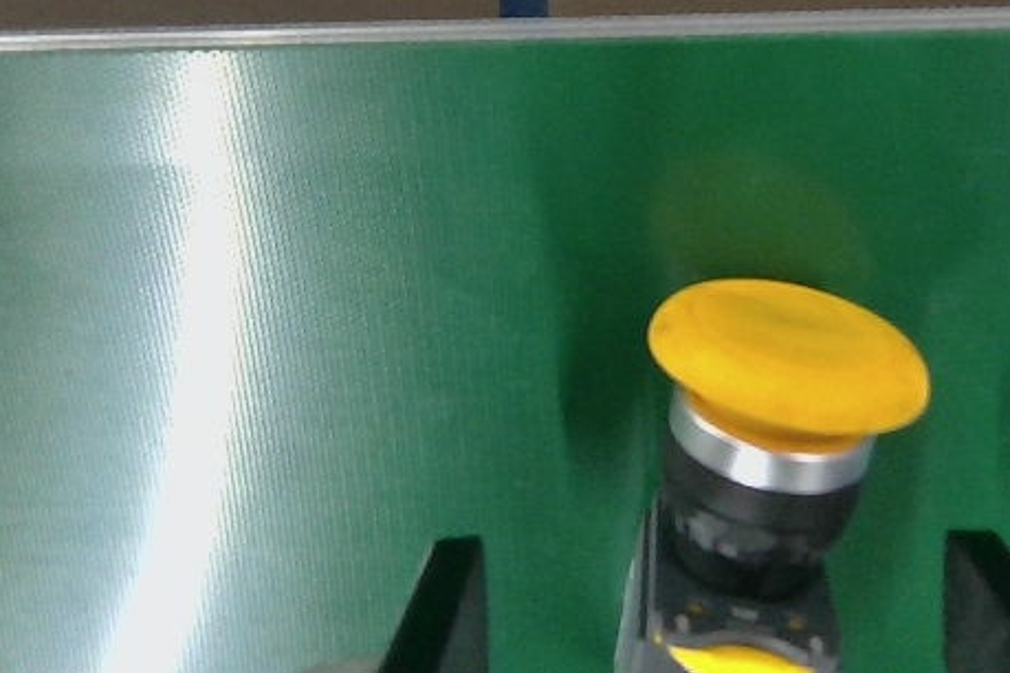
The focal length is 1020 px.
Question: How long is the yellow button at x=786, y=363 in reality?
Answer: Around 3.9 centimeters.

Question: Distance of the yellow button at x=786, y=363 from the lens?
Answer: Around 14.4 centimeters.

